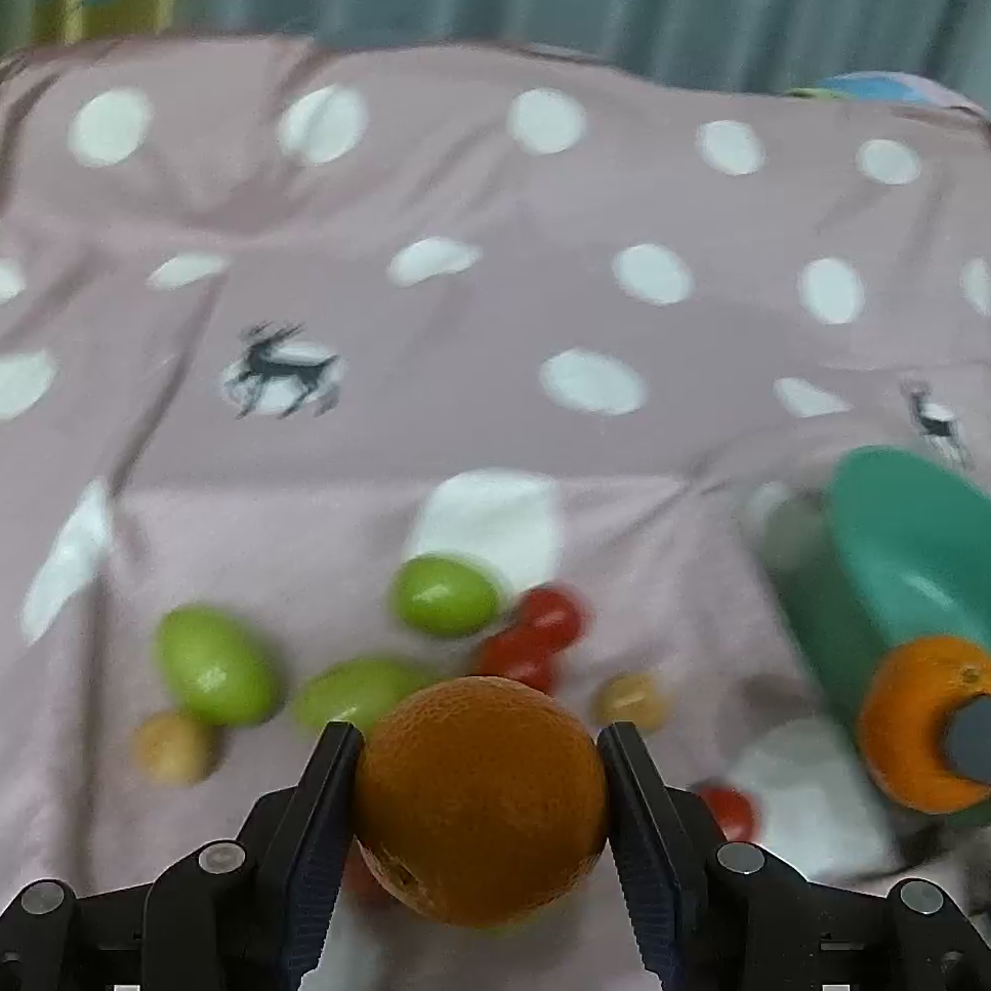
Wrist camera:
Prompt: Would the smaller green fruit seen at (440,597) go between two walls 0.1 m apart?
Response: yep

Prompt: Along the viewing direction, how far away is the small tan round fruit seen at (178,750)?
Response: approx. 0.184 m

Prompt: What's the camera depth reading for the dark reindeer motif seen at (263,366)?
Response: approx. 0.353 m

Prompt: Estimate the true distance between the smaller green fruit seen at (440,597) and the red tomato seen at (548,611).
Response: approx. 0.044 m

